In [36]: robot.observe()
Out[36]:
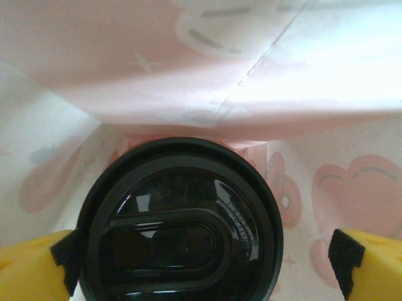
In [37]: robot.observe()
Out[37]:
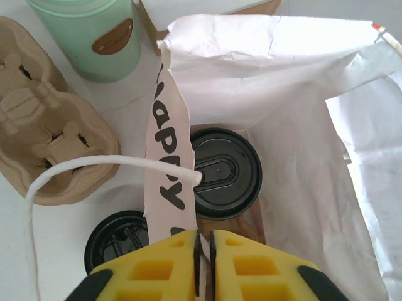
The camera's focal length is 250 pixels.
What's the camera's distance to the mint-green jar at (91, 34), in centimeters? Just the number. 26.0
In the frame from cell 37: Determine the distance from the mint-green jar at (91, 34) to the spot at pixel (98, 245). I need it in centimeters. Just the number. 22.7
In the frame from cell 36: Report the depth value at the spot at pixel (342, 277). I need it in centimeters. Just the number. 8.6
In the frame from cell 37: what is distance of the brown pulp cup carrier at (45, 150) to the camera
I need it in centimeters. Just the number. 28.1
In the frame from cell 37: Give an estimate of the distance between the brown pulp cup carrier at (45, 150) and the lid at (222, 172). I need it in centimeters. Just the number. 20.7
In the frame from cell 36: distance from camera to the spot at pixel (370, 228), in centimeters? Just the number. 10.1
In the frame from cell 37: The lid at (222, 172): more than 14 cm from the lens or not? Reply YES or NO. YES
